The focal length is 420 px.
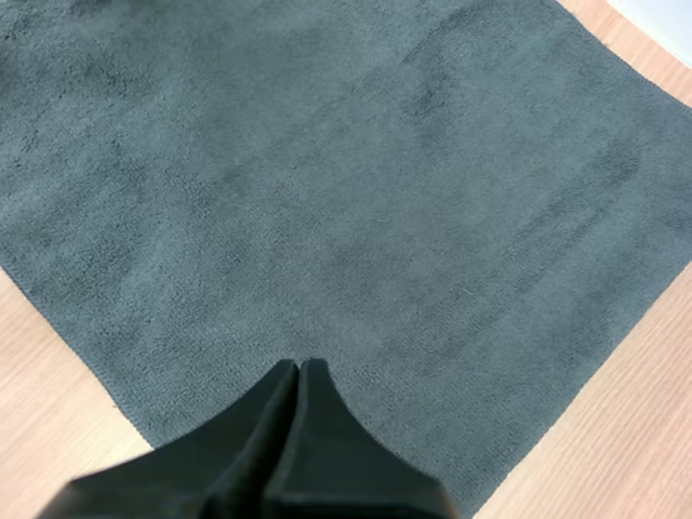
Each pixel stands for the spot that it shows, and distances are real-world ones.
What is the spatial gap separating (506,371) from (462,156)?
0.125m

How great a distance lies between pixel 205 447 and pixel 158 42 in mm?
251

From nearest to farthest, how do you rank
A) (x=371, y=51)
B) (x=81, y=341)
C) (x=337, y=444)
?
(x=337, y=444)
(x=81, y=341)
(x=371, y=51)

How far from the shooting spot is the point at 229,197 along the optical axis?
0.231 meters

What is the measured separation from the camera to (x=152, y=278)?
0.221 m

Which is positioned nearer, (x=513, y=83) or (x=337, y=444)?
(x=337, y=444)

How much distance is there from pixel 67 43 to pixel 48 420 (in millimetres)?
205

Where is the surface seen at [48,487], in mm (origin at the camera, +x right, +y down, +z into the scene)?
(-146, 109, 202)

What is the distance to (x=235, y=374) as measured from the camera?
217 millimetres

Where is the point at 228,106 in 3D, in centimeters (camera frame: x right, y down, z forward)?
(-6.8, -9.0, 23.8)

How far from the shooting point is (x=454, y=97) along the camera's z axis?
0.252 m

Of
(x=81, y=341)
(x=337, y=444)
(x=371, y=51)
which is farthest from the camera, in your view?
(x=371, y=51)

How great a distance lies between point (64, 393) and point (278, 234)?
135mm

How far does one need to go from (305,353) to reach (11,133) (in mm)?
200

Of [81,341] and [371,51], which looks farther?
[371,51]

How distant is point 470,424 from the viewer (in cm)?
22.3

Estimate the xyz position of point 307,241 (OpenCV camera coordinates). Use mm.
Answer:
(-23, -12, 232)

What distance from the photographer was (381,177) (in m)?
0.240

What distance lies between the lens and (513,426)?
22.4 centimetres

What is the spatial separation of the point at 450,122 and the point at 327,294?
12.6cm

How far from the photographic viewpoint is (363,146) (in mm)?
242

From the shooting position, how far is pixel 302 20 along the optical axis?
250 millimetres
